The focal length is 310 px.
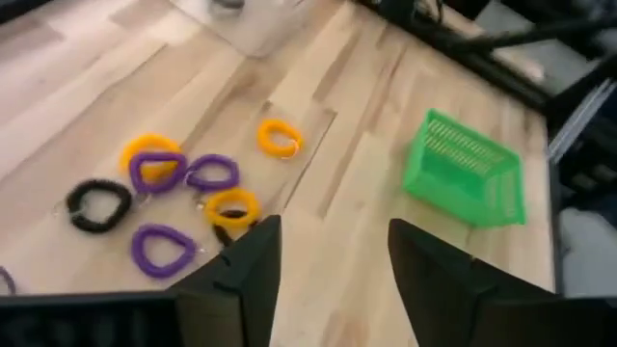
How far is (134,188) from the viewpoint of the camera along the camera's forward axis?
0.29m

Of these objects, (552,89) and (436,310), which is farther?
(552,89)

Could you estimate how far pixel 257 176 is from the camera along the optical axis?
0.35 metres

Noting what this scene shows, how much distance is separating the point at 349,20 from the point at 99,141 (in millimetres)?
435

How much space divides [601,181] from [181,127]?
81.9 cm

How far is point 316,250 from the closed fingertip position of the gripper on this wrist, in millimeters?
227

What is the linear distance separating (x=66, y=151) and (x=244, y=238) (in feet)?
0.99

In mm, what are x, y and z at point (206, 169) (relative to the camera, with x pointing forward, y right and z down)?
(330, -110, -8)

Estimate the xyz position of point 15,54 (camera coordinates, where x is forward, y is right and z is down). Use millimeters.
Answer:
(322, -307, -127)

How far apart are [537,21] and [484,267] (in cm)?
95.9

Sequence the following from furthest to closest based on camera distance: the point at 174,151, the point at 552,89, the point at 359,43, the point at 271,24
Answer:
the point at 552,89 > the point at 359,43 > the point at 271,24 > the point at 174,151

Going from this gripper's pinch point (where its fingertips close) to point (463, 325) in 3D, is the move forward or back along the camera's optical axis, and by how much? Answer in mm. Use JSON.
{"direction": "back", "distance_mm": 45}

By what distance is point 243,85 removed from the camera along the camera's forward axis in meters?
0.40

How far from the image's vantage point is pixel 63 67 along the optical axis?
332 mm

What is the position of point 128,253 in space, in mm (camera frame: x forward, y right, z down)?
(271, -160, 68)

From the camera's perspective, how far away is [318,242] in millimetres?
333

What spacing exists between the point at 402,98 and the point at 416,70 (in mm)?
87

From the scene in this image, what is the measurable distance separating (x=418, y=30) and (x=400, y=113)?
0.22m

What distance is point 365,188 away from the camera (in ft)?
1.27

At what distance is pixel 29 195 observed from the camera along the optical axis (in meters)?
0.27

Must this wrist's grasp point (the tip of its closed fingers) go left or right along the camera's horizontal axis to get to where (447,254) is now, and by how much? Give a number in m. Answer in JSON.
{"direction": "right", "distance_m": 0.024}

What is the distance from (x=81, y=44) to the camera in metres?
0.35

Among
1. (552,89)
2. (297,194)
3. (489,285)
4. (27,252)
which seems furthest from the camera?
(552,89)

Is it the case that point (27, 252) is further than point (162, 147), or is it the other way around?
point (162, 147)

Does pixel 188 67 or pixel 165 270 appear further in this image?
pixel 188 67

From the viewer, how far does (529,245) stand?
43.1 cm

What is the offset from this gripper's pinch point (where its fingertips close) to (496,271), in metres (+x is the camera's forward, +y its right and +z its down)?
(-0.041, 0.031, 0.002)
